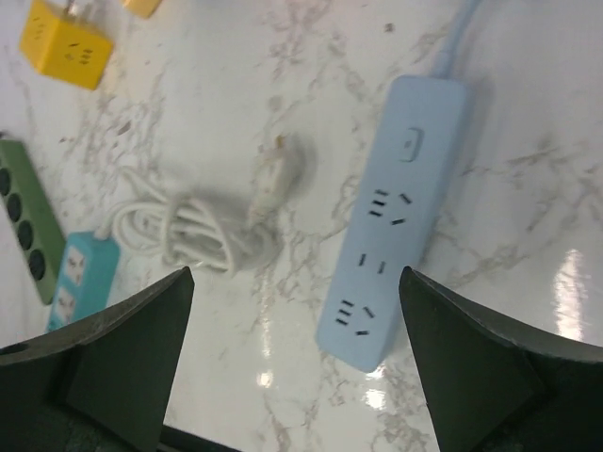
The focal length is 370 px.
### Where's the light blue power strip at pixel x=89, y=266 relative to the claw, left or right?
The answer is left.

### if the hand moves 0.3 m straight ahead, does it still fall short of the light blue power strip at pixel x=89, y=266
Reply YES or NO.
NO.

